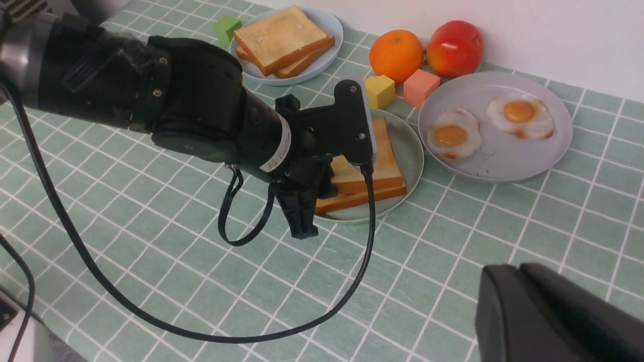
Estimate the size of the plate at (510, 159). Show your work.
Actual size ≈ 18.6 cm
Edge pixels: (420, 112), (571, 141)
Size in the image = √((571 − 420)² + (141 − 112)²) = 154 px
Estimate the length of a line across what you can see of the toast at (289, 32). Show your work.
Actual size ≈ 11.7 cm
Edge pixels: (248, 54), (312, 21)
Size in the image = √((312 − 248)² + (54 − 21)²) = 72 px
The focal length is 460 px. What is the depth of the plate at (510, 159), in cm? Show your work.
Depth = focal length × actual size ÷ size in the image = 460 × 18.6 ÷ 154 = 55.6 cm
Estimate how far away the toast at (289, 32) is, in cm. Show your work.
Depth = focal length × actual size ÷ size in the image = 460 × 11.7 ÷ 72 = 74.8 cm
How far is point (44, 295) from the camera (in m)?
0.568
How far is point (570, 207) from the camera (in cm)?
52.1
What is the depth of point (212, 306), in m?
0.522
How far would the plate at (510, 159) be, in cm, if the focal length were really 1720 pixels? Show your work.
Depth = focal length × actual size ÷ size in the image = 1720 × 18.6 ÷ 154 = 207.7 cm
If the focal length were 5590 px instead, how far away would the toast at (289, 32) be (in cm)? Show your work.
Depth = focal length × actual size ÷ size in the image = 5590 × 11.7 ÷ 72 = 908.4 cm
